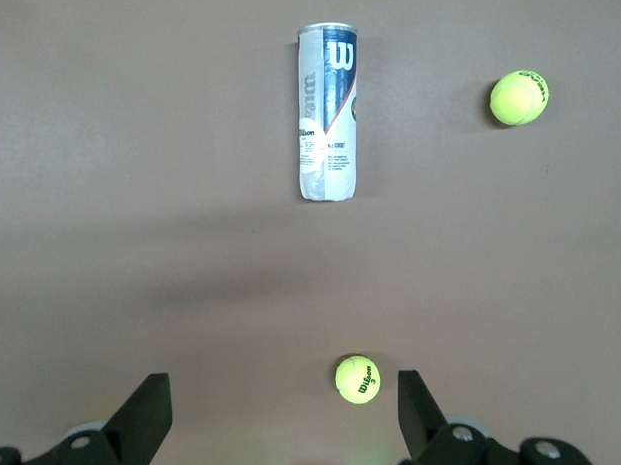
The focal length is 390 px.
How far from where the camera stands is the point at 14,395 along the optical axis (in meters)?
0.638

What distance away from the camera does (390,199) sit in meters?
0.561

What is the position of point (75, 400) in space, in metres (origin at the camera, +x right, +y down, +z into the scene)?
(-0.394, 0.282, 0.639)

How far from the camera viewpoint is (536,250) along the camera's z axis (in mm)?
571

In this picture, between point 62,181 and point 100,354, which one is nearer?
point 62,181

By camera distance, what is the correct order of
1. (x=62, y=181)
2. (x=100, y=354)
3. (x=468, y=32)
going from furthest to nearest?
1. (x=100, y=354)
2. (x=62, y=181)
3. (x=468, y=32)

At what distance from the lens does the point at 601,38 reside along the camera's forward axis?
1.667 feet

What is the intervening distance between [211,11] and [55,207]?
36.1 centimetres

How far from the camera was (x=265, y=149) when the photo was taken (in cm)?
54.9

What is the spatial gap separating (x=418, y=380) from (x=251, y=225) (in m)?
0.458

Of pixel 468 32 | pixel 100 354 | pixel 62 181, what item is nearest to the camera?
pixel 468 32

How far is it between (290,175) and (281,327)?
9.31 inches

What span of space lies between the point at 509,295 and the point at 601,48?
0.358 meters

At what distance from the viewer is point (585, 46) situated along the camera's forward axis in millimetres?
510

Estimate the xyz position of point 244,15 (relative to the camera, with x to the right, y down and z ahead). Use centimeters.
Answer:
(-8.7, -28.7, 51.2)

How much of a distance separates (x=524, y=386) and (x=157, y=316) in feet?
1.967

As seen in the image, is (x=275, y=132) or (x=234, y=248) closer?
(x=275, y=132)

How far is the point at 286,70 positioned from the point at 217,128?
0.124m

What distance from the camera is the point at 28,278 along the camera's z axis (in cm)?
59.5

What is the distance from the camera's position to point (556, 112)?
0.529m

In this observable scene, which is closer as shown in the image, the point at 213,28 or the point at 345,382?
the point at 213,28

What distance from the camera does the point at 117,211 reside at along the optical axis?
571 mm

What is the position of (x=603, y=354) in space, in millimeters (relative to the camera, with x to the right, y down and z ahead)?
(464, 193, 604)
